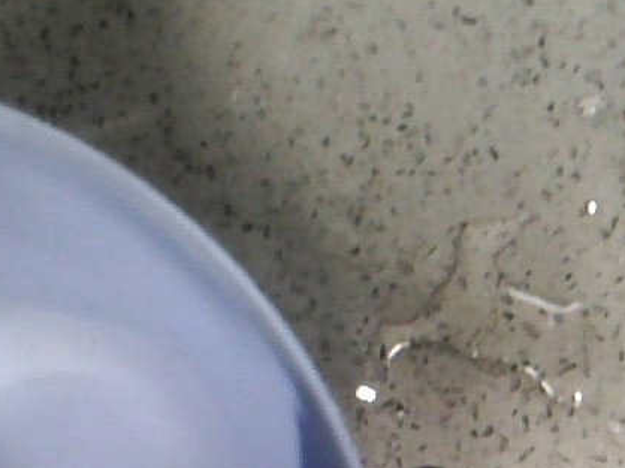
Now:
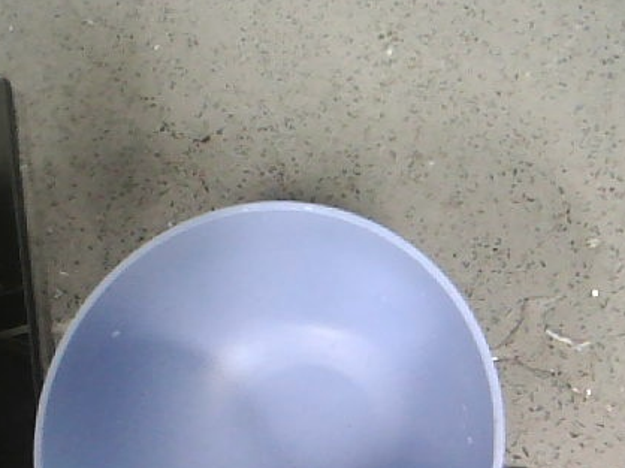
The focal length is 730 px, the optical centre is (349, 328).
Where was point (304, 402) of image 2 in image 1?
[63, 443]
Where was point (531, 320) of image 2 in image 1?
[472, 266]
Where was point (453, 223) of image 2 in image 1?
[321, 75]
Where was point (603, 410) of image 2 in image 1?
[604, 431]
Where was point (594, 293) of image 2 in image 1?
[591, 209]
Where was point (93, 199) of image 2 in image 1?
out of view
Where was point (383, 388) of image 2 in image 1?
[202, 414]
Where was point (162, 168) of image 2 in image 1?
out of view
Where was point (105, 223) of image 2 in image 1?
out of view
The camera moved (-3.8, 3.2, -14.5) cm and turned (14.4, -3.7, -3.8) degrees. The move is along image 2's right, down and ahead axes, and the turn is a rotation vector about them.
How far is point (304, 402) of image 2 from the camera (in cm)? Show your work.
Match in image 1: (63, 443)
Lens distortion: small
Without the rotation = (63, 443) rotated by (-14.4, 3.7, 3.8) degrees = (85, 618)
Disparity in x = 85 - 304 = -219 px
Pixels from centre = 85 - 349 = -264 px
Depth = (focal length * move right - pixels from centre * move ahead) / disparity = (730 * (-3.8) - (-264) * (-14.5)) / (-219) = (-2774 - 3828) / (-219) = -6602 / (-219) = 30.1 cm
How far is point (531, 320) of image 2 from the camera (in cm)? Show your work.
Match in image 1: (472, 266)
Lens distortion: small
Without the rotation = (472, 266) rotated by (-14.4, 3.7, 3.8) degrees = (521, 461)
Disparity in y = 461 - 320 = 141 px
Pixels from centre = 461 - 328 = 133 px
Depth = (focal length * move down - pixels from centre * move ahead) / disparity = (730 * 3.2 - 133 * (-14.5)) / 141 = (2336 - (-1928.5)) / 141 = 4264.5 / 141 = 30.2 cm
